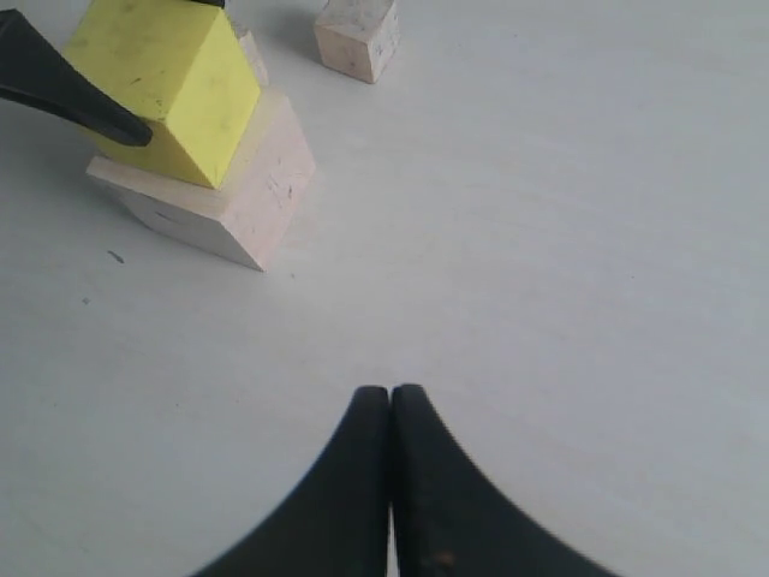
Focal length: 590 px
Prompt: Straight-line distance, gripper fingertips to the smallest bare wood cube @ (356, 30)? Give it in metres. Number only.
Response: 0.31

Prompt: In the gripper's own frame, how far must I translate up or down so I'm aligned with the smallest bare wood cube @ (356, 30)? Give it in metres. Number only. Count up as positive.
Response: 0.08

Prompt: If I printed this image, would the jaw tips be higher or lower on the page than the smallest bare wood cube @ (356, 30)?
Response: lower

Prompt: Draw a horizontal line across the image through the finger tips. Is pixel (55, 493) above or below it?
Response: below

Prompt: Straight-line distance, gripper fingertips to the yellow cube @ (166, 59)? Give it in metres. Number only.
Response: 0.20

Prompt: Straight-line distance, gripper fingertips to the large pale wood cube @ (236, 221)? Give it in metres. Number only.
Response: 0.21

